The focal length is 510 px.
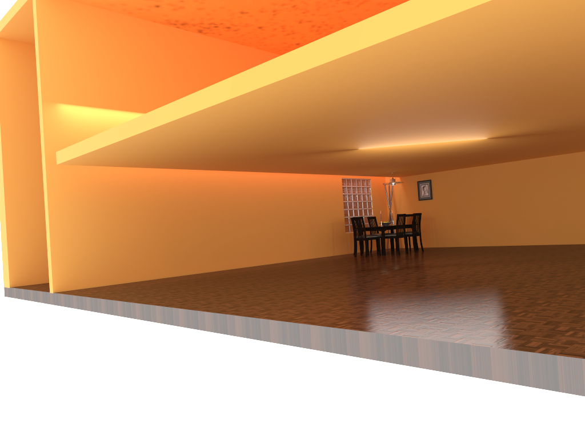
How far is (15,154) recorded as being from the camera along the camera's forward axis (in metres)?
8.60

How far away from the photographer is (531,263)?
21.6 feet

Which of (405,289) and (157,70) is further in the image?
(157,70)

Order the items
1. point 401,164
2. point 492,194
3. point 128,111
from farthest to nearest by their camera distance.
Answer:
point 492,194 → point 401,164 → point 128,111

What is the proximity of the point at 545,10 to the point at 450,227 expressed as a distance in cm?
908

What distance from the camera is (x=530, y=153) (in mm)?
9109

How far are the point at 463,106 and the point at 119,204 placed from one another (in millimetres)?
5228

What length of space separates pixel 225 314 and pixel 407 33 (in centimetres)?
253

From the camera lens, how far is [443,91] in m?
4.21

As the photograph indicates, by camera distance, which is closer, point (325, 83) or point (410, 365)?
point (410, 365)

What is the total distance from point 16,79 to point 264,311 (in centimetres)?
712

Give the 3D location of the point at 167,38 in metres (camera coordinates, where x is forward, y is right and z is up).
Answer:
(8.48, -2.09, 3.04)

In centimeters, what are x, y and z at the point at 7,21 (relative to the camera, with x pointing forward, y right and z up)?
(798, -449, 312)

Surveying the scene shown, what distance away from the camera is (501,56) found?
3378 mm

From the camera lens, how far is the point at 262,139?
5.85m

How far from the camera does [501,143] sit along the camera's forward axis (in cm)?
759

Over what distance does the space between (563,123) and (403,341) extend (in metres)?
4.57

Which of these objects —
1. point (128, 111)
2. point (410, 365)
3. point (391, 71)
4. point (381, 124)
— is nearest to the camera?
point (410, 365)

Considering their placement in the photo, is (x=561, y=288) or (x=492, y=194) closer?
(x=561, y=288)

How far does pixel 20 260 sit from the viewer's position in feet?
28.1

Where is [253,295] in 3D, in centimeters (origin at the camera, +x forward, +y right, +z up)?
(524, -40, -78)

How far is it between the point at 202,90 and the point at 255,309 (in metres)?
1.90

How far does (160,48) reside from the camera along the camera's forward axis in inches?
330
